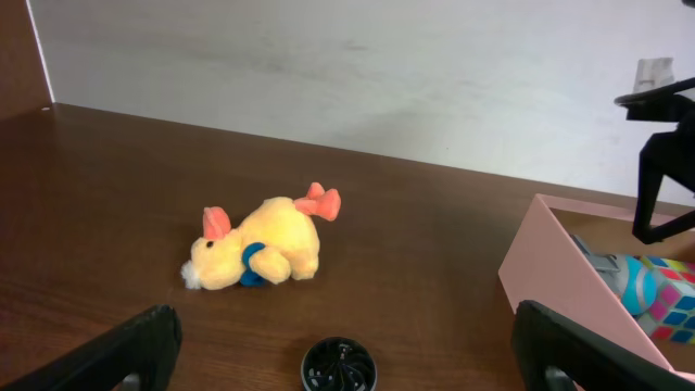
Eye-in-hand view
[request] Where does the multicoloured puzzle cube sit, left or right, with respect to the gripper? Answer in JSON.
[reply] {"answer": "right"}
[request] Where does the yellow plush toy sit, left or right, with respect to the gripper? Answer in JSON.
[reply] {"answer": "left"}
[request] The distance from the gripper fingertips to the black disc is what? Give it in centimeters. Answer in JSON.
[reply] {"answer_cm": 15.8}
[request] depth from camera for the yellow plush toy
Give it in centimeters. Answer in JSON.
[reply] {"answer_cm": 29.2}
